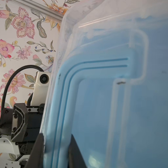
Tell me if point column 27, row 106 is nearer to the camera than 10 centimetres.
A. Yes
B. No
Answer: B
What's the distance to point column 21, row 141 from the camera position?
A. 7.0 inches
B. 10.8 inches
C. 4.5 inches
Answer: A
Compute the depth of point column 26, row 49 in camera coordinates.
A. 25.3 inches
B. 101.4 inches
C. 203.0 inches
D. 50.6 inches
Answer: A
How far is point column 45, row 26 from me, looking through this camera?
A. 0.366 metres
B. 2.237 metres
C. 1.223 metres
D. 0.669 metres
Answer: D
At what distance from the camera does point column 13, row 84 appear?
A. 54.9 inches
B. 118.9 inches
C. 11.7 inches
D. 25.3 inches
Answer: D
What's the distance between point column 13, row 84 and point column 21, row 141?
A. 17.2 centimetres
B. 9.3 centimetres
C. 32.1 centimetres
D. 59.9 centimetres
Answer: D
